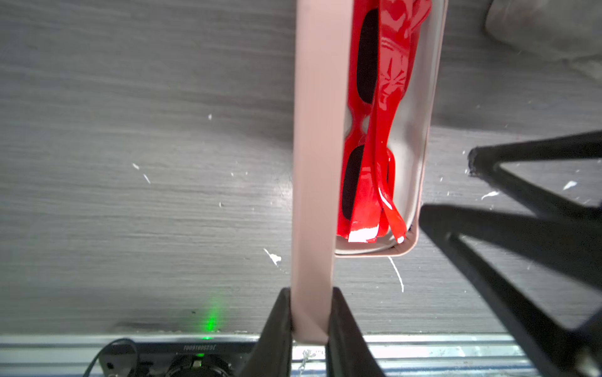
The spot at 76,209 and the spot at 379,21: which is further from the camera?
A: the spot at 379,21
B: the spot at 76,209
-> B: the spot at 76,209
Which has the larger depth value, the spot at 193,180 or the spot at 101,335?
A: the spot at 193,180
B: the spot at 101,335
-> B: the spot at 101,335
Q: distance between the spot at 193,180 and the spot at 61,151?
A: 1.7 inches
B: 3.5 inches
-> B: 3.5 inches
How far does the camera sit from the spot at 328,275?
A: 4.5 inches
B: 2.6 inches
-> B: 2.6 inches
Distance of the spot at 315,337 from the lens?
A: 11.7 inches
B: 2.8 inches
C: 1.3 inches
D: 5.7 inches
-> B: 2.8 inches
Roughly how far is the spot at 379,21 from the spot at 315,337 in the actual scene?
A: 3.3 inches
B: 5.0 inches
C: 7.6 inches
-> B: 5.0 inches
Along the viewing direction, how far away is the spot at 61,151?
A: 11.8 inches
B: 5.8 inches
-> B: 5.8 inches
